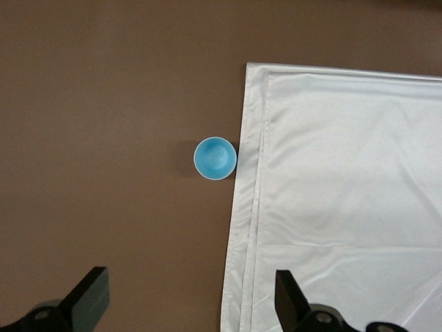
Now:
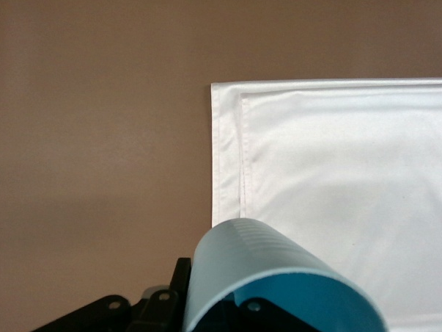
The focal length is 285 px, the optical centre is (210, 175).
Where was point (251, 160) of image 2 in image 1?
[270, 121]
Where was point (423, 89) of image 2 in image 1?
[398, 82]
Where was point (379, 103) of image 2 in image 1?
[366, 89]
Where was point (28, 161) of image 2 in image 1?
[107, 106]
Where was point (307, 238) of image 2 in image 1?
[305, 182]
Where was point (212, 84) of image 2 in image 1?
[248, 63]
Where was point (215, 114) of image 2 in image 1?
[247, 84]
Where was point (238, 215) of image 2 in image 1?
[257, 160]
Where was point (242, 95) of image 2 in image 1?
[269, 72]
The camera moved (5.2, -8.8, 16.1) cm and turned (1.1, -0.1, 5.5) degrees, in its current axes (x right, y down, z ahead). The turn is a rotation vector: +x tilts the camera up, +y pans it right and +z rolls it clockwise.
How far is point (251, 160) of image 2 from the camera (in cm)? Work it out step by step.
In image 1: (270, 121)
Lens distortion: small
Without the rotation = (270, 121) rotated by (-1.1, 0.1, -5.5) degrees = (265, 121)
Disparity in y = 121 - 160 = -39 px
Pixels from centre = 121 - 175 = -54 px
Depth = (focal length * move down - pixels from centre * move ahead) / disparity = (285 * (-8.8) - (-54) * 16.1) / (-39) = (-2508 - (-869.4)) / (-39) = -1638.6 / (-39) = 42.0 cm
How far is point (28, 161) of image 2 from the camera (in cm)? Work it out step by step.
In image 1: (107, 106)
Lens distortion: small
Without the rotation = (107, 106) rotated by (-1.1, 0.1, -5.5) degrees = (102, 122)
Disparity in x = 102 - 28 = 74 px
Pixels from centre = 102 - 210 = -108 px
Depth = (focal length * move right - pixels from centre * move ahead) / disparity = (285 * 5.2 - (-108) * 16.1) / 74 = (1482 - (-1738.8)) / 74 = 3220.8 / 74 = 43.5 cm
